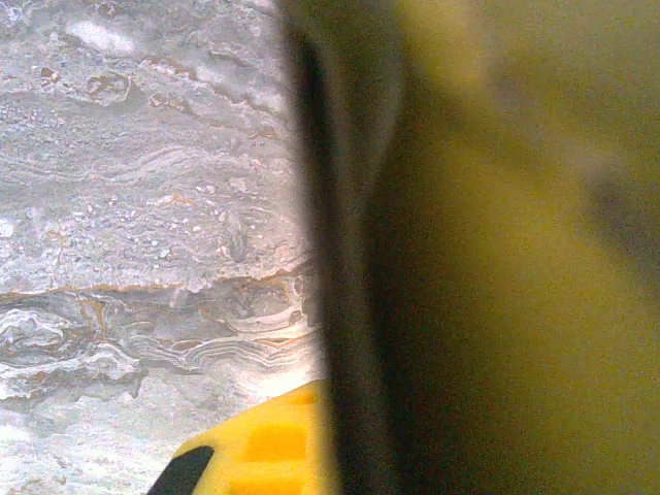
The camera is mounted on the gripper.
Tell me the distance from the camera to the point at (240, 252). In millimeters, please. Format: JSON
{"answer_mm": 238}
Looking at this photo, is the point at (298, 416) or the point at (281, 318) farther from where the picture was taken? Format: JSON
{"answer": "point at (281, 318)"}
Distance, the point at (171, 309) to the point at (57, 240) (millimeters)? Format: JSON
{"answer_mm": 71}
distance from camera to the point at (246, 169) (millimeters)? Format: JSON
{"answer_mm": 234}
